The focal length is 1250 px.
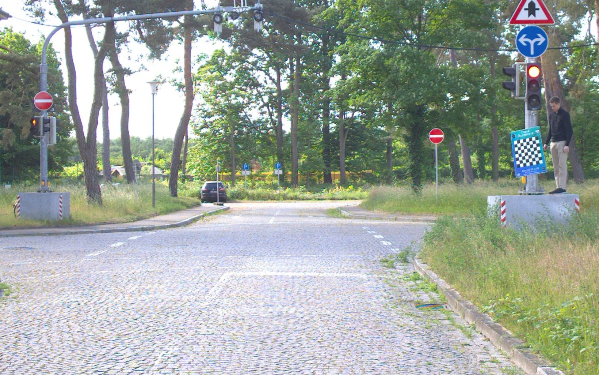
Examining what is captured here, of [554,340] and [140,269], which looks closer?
[554,340]

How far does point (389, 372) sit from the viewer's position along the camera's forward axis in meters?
10.1

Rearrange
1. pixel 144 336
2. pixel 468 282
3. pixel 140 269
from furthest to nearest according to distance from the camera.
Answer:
pixel 140 269 → pixel 468 282 → pixel 144 336

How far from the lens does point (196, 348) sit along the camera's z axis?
1113 cm

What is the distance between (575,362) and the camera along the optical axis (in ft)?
32.9

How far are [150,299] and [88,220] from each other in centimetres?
2582

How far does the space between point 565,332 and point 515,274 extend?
13.6 feet

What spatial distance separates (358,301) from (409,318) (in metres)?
1.77

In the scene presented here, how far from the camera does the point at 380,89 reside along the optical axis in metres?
53.5

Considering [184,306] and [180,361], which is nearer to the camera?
[180,361]

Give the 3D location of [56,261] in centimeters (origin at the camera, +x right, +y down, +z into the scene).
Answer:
(-465, 140, 2395)

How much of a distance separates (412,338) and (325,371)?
2428mm

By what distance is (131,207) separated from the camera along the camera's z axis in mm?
46018

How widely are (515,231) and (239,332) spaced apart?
8.16 meters

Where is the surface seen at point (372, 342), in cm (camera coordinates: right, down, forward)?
(69, 145, 1179)

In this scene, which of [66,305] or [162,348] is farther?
[66,305]

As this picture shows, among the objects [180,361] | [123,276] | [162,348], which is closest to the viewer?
[180,361]

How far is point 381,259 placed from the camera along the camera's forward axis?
2325 cm

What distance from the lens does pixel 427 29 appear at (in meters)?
53.3

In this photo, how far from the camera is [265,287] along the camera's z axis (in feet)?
56.8

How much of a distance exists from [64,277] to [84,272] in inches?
31.6

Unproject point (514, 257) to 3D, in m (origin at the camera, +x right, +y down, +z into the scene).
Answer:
(2.66, 0.86, 15.47)

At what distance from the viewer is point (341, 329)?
41.8 ft
